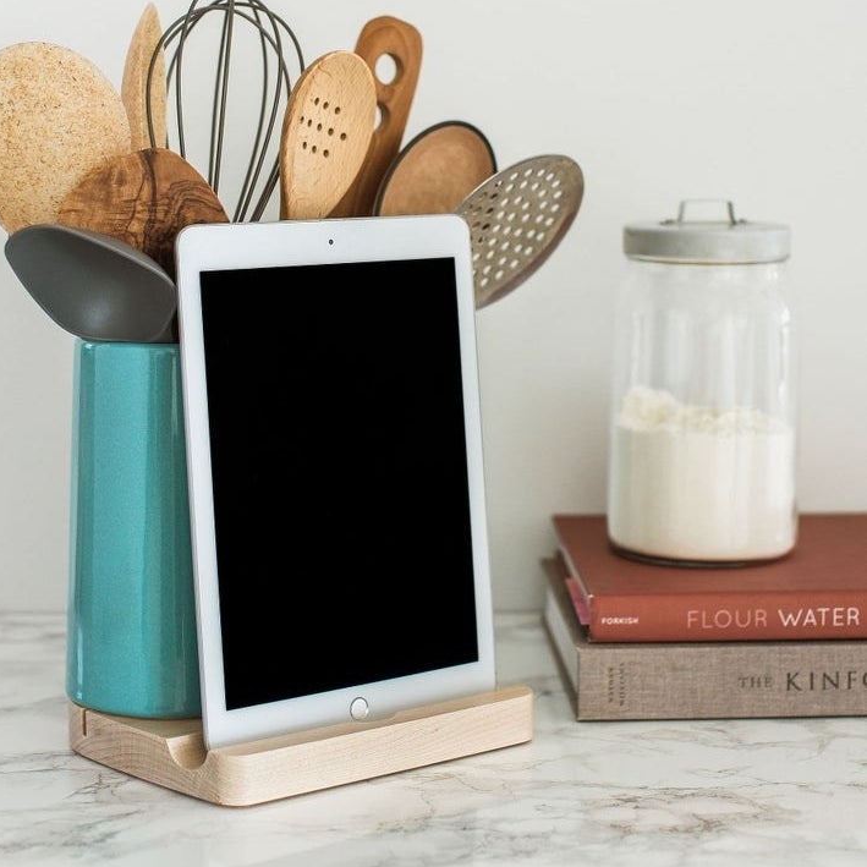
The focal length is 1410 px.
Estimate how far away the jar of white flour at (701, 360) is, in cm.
96.0
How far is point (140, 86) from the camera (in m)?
0.787
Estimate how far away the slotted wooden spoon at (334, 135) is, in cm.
76.3
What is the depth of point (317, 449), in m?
0.768
